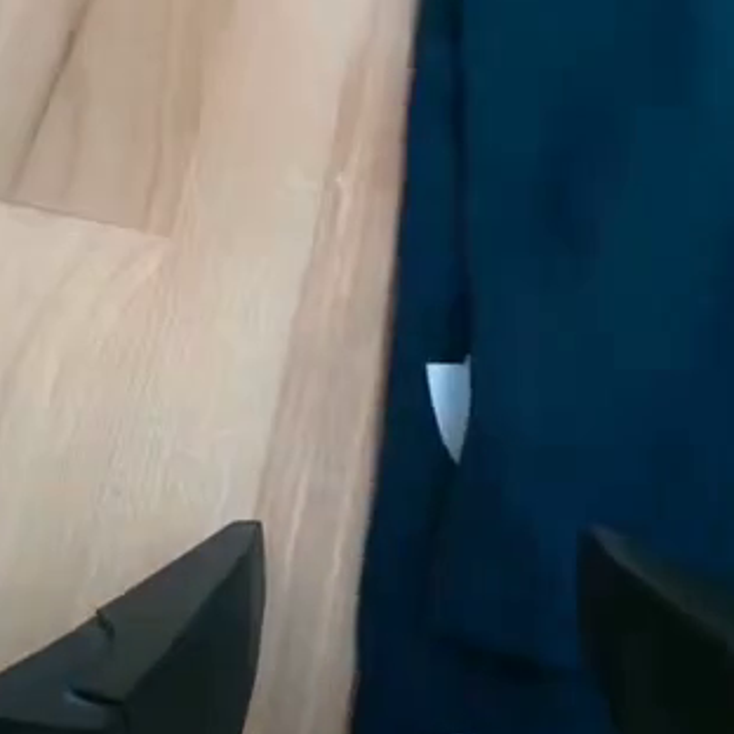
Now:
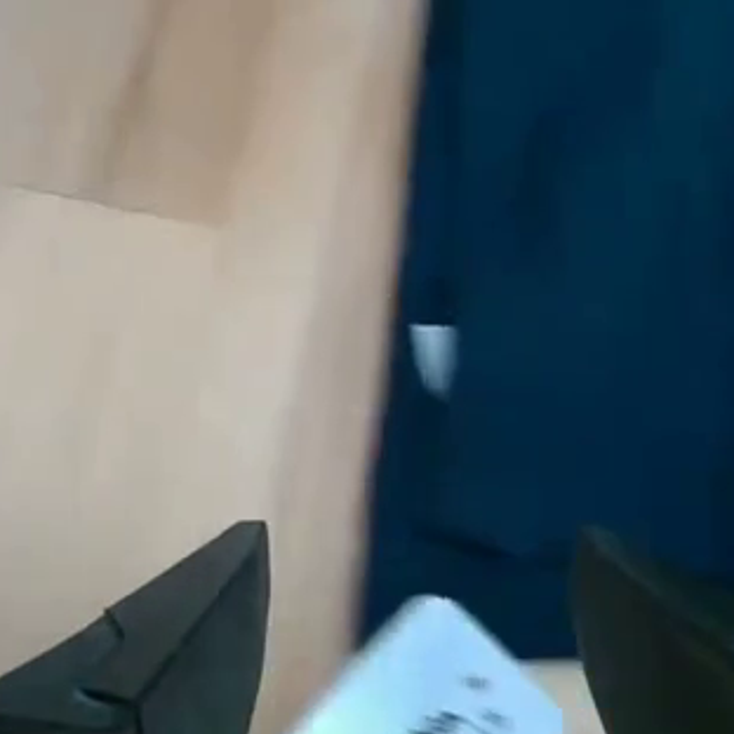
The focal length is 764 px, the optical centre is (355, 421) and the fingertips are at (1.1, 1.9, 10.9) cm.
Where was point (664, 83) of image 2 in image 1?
[705, 74]
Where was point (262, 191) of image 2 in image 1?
[220, 193]
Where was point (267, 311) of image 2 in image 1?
[225, 346]
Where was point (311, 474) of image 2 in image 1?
[285, 571]
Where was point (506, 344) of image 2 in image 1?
[534, 383]
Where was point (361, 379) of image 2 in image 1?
[351, 436]
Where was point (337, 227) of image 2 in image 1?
[317, 238]
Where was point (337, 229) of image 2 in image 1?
[317, 241]
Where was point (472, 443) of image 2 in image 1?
[490, 511]
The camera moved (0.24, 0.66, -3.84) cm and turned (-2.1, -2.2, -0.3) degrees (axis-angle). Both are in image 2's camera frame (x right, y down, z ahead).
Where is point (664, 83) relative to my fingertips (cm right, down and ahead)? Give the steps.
Same point in image 1: (705, 74)
Lens distortion: small
Without the rotation = (705, 74) rotated by (2.1, 2.2, 0.3) degrees = (750, 35)
Disparity in x = 750 - 664 = 86 px
Pixels from centre = 750 - 355 = 395 px
Depth = (focal length * move right - pixels from centre * move ahead) / disparity = (764 * 0.24 - 395 * (-3.84)) / 86 = (183.36 - (-1516.8)) / 86 = 1700.16 / 86 = 19.8 cm
Right of the camera: about 8.1 cm
Down from the camera: about -8.9 cm
Offset = (right, down, depth) - fingertips = (8.1, -8.9, 19.8) - (1.1, 1.9, 10.9) = (7.0, -10.8, 8.9) cm
Would the fingertips close on that exact spot? no
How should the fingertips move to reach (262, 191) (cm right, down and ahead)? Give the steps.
Same point in image 1: (220, 193)
Lens distortion: small
Without the rotation = (220, 193) rotated by (2.1, 2.2, 0.3) degrees = (250, 163)
Disparity in y = 163 - 191 = -28 px
Pixels from centre = 163 - 421 = -258 px
Depth = (focal length * move down - pixels from centre * move ahead) / disparity = (764 * 0.66 - (-258) * (-3.84)) / (-28) = (504.24 - 990.72) / (-28) = -486.48 / (-28) = 17.4 cm
Right of the camera = (x - centre x) * depth / focal length = (262 - 355) * 17.4 / 764 = -2.1 cm
Down from the camera = (y - centre y) * depth / focal length = (191 - 421) * 17.4 / 764 = -5.2 cm
Offset = (right, down, depth) - fingertips = (-2.1, -5.2, 17.4) - (1.1, 1.9, 10.9) = (-3.2, -7.1, 6.5) cm
Would the fingertips close on that exact spot? no
